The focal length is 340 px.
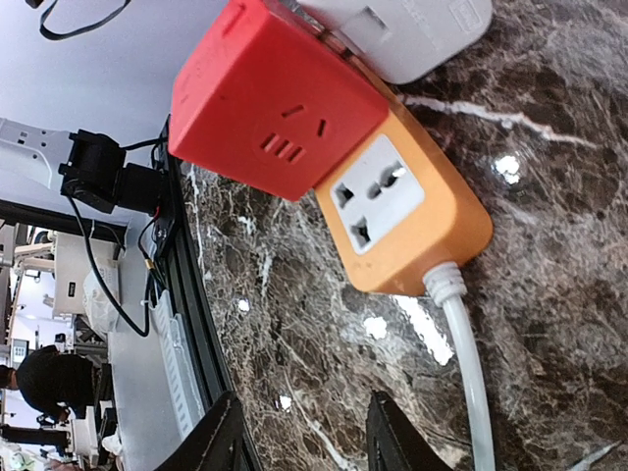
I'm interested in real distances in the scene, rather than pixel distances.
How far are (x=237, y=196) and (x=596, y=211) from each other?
0.793ft

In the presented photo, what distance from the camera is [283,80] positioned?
0.312ft

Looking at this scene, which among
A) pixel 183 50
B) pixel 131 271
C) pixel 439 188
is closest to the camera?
pixel 439 188

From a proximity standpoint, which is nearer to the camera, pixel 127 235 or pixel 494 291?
pixel 494 291

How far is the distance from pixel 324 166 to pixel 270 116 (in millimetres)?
33

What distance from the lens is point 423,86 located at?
144mm

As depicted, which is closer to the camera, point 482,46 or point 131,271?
point 482,46

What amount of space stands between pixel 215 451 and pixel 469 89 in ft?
0.51

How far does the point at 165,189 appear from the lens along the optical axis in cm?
42.2

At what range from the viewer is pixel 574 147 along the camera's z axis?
0.09m

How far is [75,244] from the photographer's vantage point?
0.64m

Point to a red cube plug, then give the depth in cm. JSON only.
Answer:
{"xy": [265, 98], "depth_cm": 9.9}

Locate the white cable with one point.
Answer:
[461,334]

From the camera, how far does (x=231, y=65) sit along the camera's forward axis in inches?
3.44

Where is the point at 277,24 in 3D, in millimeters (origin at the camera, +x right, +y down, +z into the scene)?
(-8, -60, 82)

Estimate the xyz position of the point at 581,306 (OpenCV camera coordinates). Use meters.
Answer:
(0.087, 0.022, 0.079)

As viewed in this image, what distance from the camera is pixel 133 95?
512 millimetres

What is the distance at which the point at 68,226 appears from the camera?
0.60 m

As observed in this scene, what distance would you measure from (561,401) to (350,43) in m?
0.14
